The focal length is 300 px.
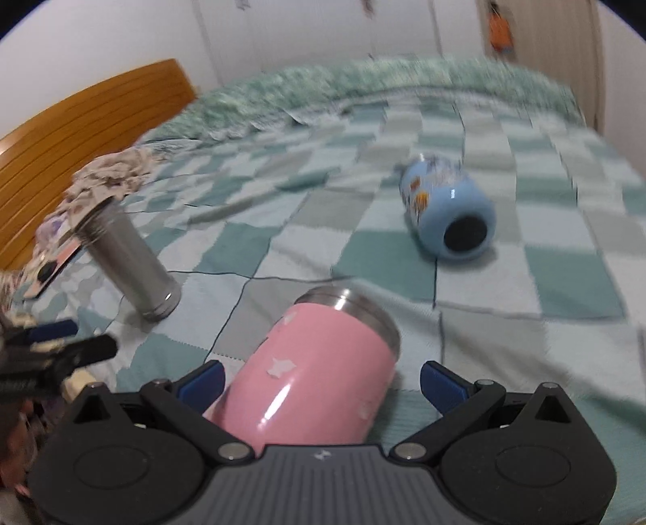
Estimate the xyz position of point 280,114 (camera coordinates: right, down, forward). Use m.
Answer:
(-0.161, -0.606, 0.900)

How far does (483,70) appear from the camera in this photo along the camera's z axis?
648mm

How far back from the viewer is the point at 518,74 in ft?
2.06

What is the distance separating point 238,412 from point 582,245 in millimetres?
361

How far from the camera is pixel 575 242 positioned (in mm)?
248

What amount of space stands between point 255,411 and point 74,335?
9.42 inches

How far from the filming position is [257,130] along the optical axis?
87.0 cm

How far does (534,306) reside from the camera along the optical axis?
0.21m

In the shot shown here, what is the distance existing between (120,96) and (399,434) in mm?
2016

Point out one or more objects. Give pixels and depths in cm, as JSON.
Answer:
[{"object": "pink cup", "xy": [315, 372], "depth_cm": 12.3}]

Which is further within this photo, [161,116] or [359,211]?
[161,116]

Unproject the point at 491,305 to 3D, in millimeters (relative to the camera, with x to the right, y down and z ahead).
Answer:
(141, 12, 230)

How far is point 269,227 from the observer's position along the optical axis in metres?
0.40

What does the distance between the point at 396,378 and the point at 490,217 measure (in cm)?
17.0

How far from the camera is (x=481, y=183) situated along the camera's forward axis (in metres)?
0.38

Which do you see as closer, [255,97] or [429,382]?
[429,382]

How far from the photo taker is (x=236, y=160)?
70.6 centimetres

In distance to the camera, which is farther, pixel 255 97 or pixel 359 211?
pixel 255 97
